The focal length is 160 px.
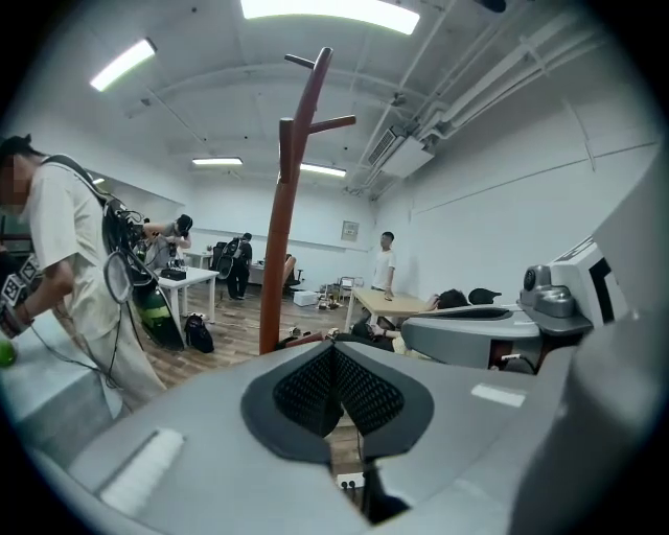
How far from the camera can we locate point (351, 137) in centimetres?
243.1

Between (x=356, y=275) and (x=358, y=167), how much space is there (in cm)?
283.1

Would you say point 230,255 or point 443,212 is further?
point 230,255

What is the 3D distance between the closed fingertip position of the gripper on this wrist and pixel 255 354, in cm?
193.4

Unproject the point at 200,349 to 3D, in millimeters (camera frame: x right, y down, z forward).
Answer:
(-1457, 913, 1275)

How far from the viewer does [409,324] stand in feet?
0.360

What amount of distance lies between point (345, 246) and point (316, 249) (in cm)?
82.5

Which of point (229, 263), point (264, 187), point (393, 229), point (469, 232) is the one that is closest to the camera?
point (469, 232)

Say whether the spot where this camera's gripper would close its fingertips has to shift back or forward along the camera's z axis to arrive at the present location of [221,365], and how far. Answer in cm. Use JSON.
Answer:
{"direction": "forward", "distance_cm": 109.9}

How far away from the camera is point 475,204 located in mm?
1414

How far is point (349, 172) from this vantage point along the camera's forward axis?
135.13 inches

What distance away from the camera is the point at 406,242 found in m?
2.766

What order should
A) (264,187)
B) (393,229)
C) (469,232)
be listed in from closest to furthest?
1. (469,232)
2. (393,229)
3. (264,187)

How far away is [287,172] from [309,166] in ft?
9.933

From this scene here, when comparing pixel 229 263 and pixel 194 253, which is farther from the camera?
pixel 194 253

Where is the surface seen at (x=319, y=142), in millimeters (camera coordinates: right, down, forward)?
(-309, -2438, 2653)

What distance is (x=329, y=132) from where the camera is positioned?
2354 millimetres

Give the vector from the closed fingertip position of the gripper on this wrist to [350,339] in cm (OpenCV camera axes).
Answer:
(13.0, 59.3, 119.2)

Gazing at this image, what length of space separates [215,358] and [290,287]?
115.41 inches

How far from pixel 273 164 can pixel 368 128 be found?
7.960ft

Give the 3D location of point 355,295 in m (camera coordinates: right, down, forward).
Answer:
(0.291, 0.415, 2.153)

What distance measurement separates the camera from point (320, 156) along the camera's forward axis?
3.047 meters

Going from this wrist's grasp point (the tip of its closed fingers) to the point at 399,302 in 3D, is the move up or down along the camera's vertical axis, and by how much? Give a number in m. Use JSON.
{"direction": "down", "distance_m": 0.409}

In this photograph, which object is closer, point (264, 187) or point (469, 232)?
point (469, 232)

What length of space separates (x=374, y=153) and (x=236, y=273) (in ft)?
11.187

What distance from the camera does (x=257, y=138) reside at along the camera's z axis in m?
2.483

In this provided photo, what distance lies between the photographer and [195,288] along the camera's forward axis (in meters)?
2.912
